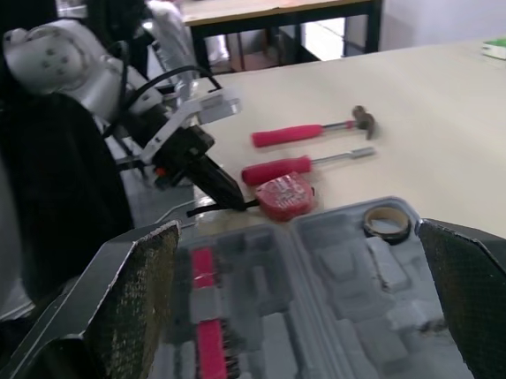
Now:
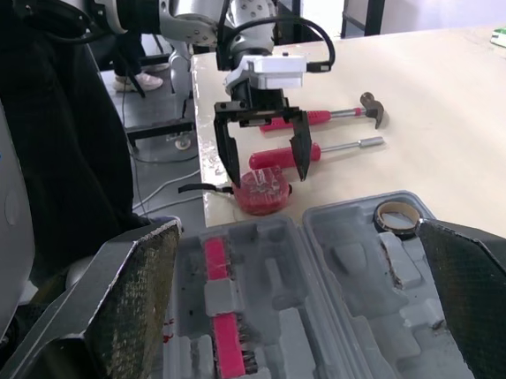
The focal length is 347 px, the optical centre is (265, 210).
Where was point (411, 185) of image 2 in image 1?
[400, 190]
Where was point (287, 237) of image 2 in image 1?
[274, 245]
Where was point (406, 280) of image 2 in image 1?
[393, 283]
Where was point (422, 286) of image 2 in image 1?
[410, 289]
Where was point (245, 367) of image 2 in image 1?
[227, 373]
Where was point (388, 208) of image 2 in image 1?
[376, 213]
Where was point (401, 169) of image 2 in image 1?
[392, 177]
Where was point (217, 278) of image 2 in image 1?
[203, 286]
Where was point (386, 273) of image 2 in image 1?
[373, 277]
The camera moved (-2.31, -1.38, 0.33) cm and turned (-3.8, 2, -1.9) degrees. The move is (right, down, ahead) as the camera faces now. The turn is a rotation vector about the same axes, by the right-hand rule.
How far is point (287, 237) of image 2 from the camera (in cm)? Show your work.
In image 1: (274, 245)
Lens distortion: small
Without the rotation = (274, 245) rotated by (3.8, -2, 1.9) degrees = (261, 222)
Parallax in x = 261 − 287 = -26 px
Pixels from centre = 261 − 265 = -4 px
Depth = (focal length × move right − pixels from centre × move ahead) ÷ parallax = (347 × (-2.31) − (-4) × 0.33) ÷ (-26) = (-801.57 − (-1.32)) ÷ (-26) = -800.25 ÷ (-26) = 30.8 cm
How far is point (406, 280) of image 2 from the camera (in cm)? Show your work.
In image 1: (393, 283)
Lens distortion: small
Without the rotation = (393, 283) rotated by (3.8, -2, 1.9) degrees = (376, 262)
Parallax in x = 376 − 406 = -30 px
Pixels from centre = 376 − 265 = 111 px
Depth = (focal length × move right − pixels from centre × move ahead) ÷ parallax = (347 × (-2.31) − 111 × 0.33) ÷ (-30) = (-801.57 − 36.63) ÷ (-30) = -838.2 ÷ (-30) = 27.9 cm
